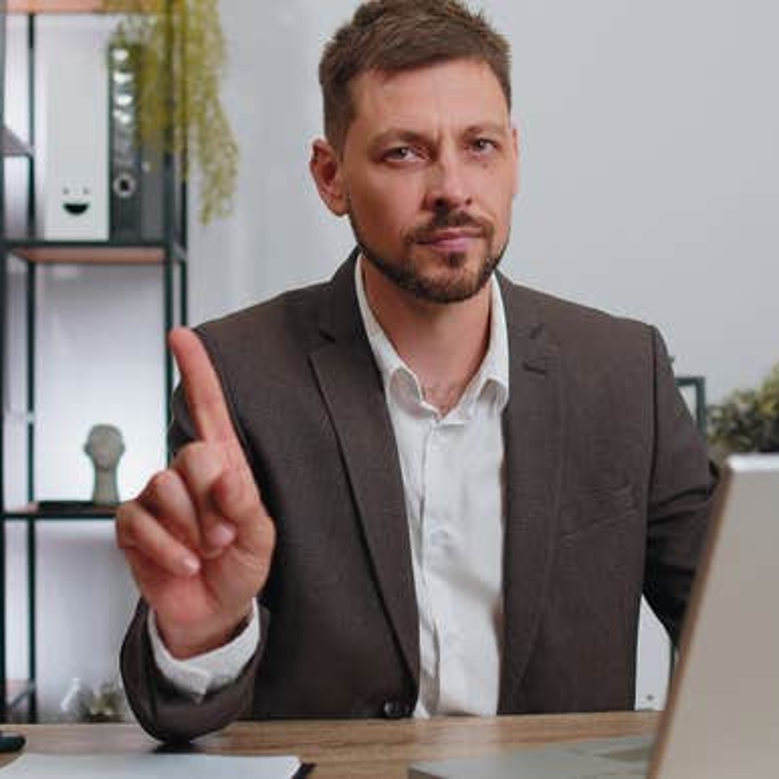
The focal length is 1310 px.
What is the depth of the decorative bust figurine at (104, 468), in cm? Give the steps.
Edge pixels: (105, 423), (105, 506)
Actual size ≈ 17.7 cm
Size in pixels = 506 - 423 = 83 px
Depth = focal length · actual size / size in pixels = 1310 · 17.7 / 83 = 279.4 cm
